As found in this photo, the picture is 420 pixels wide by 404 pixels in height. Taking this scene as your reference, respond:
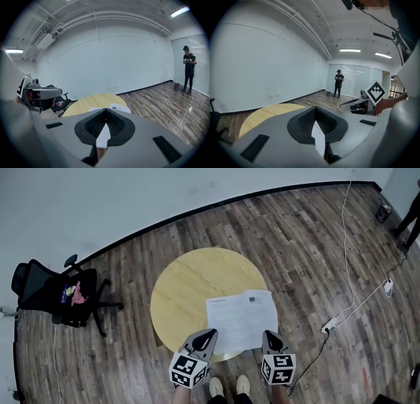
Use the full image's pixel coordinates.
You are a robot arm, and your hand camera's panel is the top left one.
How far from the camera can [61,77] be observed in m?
1.602

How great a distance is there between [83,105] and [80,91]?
1.513 metres

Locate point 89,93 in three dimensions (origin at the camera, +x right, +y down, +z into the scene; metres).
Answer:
(-0.633, 0.326, 1.791)

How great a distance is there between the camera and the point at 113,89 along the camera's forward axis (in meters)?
1.749

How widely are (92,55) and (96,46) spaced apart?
1.064 feet

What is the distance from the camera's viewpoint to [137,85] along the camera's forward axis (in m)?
1.715

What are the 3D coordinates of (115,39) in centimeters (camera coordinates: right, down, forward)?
(32.9, -146.9, 127.8)

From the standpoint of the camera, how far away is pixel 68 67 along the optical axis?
1511 millimetres

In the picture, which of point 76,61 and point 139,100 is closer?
point 139,100

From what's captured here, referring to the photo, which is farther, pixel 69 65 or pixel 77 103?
pixel 69 65

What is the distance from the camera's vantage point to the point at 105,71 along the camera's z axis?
5.177 feet

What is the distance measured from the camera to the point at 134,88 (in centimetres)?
175.1

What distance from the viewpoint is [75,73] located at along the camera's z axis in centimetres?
157.7

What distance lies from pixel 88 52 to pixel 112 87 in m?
1.417

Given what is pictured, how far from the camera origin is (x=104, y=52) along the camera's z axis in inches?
55.22

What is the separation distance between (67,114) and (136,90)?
2085 mm
